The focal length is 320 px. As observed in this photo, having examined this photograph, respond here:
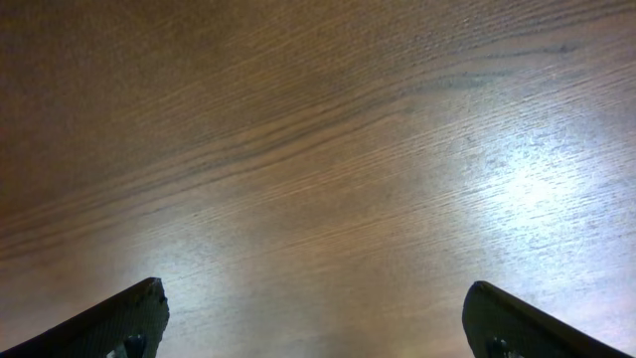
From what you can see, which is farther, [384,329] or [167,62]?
[384,329]

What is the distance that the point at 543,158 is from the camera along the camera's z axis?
0.713ft

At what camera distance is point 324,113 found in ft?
0.699

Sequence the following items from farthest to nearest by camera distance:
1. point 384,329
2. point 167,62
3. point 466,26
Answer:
point 384,329, point 167,62, point 466,26

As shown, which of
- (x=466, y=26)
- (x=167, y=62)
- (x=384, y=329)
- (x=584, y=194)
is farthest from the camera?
(x=384, y=329)

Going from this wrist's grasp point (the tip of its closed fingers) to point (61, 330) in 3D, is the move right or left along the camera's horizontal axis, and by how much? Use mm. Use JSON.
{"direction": "left", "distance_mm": 49}

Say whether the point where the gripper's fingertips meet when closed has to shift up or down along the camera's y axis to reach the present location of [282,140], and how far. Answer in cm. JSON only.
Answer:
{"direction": "up", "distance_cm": 6.0}

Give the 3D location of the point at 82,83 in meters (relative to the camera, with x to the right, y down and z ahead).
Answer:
(-0.156, -0.064, 0.214)

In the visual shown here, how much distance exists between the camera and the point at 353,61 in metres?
0.197

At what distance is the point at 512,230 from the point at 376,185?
112mm

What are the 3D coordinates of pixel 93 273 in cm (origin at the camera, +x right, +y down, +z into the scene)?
(-20.4, 8.9, 29.4)

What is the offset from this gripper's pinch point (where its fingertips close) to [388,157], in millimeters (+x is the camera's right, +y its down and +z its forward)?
(51, -49, 129)

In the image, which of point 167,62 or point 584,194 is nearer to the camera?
point 167,62

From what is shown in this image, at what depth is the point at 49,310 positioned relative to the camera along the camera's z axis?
0.321 metres

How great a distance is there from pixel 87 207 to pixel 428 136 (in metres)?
0.270

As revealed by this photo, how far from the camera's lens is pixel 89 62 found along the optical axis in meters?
0.208

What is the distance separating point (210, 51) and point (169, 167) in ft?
0.301

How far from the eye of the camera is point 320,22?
189mm

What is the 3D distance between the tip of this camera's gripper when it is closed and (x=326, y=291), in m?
0.201

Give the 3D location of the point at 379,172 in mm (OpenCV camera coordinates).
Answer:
(45, -4, 230)

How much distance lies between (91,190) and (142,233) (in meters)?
0.051

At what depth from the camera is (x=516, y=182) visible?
0.743ft

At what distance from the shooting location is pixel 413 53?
0.193 metres

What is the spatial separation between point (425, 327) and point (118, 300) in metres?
0.289

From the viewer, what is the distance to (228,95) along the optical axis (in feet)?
0.696

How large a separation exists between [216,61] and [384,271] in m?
0.206
